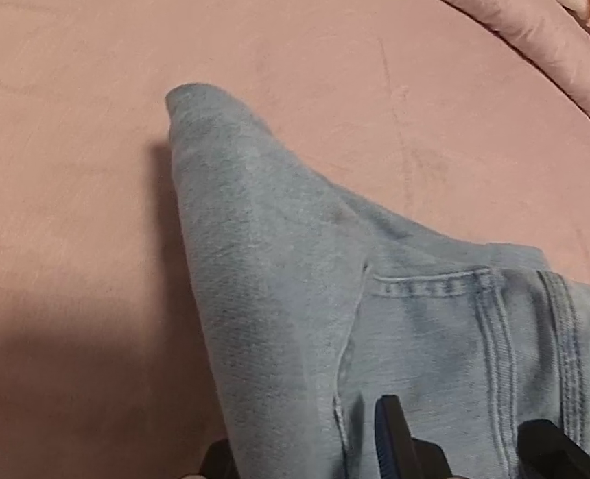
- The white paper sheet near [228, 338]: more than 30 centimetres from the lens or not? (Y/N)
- I don't see the white paper sheet anywhere in the frame.
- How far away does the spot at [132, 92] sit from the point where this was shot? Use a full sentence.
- The camera's distance to the spot at [132, 92] comes out to 19.5 centimetres.
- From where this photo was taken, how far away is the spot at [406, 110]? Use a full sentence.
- The spot at [406, 110] is at a depth of 28.5 centimetres.
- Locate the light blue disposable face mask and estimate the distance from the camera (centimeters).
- I can't see the light blue disposable face mask here.
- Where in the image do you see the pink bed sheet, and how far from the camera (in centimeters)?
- [25, 163], 15.5 centimetres
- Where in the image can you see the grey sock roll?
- I don't see any grey sock roll in this image.
